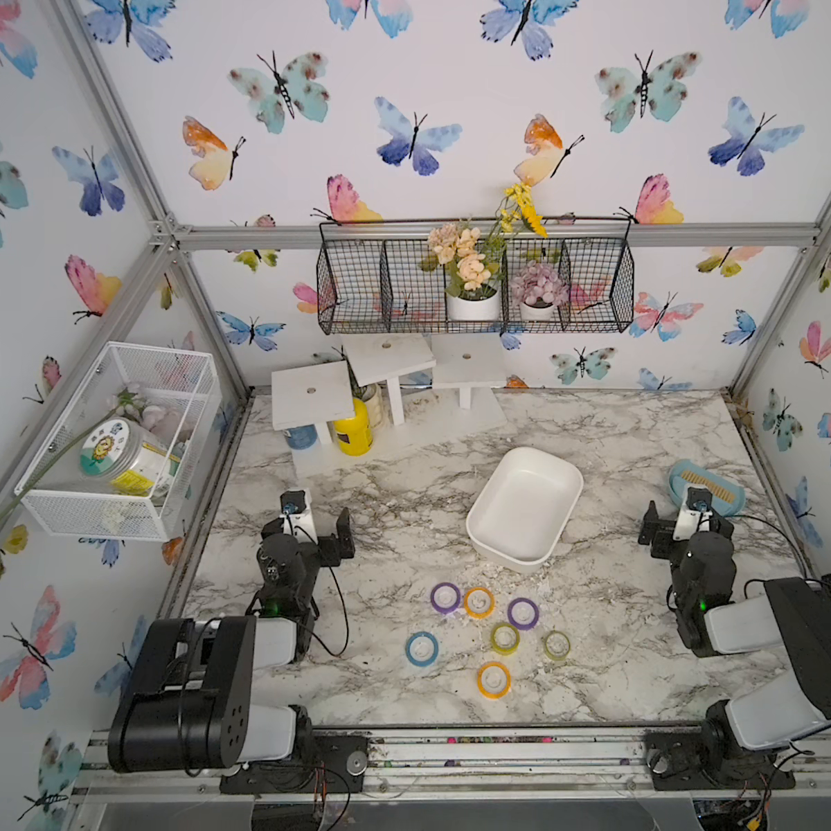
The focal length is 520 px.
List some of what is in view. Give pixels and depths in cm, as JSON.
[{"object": "pale green tape roll", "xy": [557, 643], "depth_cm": 86.4}, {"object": "white storage box", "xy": [523, 512], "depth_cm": 102.2}, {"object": "round tin in box", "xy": [115, 447], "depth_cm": 64.2}, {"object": "blue cup", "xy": [304, 437], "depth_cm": 107.7}, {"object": "blue tape roll", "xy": [409, 656], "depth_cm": 85.0}, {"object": "white pot peach flowers", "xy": [469, 259], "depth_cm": 82.0}]
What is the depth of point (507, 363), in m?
1.219
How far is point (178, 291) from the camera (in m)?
1.016
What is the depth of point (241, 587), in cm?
93.1
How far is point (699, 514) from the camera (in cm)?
77.7
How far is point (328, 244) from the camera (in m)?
0.949
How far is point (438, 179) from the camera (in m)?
0.905
